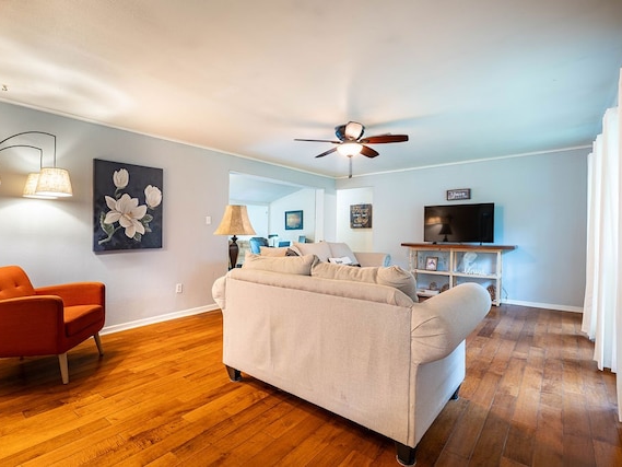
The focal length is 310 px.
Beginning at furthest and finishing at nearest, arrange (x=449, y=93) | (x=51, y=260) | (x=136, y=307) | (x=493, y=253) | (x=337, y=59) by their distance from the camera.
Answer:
(x=493, y=253) → (x=136, y=307) → (x=51, y=260) → (x=449, y=93) → (x=337, y=59)

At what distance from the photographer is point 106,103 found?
2.88m

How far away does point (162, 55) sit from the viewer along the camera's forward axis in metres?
2.08

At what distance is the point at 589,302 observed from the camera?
3.13 meters

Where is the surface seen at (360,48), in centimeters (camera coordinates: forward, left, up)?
(195, -32, 118)

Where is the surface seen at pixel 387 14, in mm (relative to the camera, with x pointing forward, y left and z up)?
(1647, -415, 1177)

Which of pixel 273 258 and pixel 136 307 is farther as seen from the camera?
pixel 136 307

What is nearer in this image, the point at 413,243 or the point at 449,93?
the point at 449,93

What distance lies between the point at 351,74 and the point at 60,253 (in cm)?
326

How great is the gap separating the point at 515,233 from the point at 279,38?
454 centimetres

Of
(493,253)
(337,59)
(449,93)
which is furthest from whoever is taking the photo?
(493,253)

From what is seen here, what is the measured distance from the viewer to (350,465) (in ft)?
4.84

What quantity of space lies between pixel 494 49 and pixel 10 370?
4296 mm

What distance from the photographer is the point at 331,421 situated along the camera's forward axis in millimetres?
1837

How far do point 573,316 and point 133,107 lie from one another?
229 inches

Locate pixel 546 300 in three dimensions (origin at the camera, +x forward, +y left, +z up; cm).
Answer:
(447, -348, -99)

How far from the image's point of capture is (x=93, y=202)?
11.0 feet

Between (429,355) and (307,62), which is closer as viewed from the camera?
(429,355)

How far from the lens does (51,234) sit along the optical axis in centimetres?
310

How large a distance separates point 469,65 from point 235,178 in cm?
578

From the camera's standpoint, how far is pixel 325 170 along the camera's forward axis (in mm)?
5921

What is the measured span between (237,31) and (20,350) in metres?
2.61

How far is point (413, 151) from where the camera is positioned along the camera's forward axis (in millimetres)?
4493
